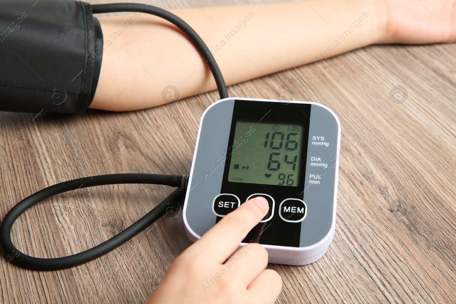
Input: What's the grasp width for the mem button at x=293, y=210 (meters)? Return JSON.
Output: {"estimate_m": 0.019}
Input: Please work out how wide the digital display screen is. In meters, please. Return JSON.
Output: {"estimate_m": 0.051}
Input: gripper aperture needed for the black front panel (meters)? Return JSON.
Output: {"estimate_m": 0.058}
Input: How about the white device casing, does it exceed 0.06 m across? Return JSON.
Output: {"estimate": true}
